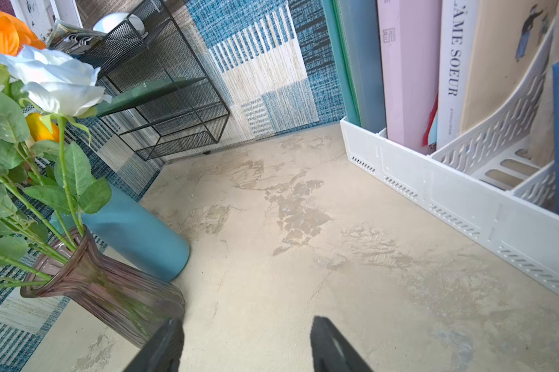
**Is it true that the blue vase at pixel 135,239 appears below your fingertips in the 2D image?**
no

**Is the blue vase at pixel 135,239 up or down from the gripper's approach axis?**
down

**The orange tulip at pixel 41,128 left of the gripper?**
yes

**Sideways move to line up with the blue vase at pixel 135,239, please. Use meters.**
0.203 meters to the left

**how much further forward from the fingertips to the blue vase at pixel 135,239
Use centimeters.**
27.7 centimeters

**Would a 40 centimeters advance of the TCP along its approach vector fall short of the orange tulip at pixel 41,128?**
no

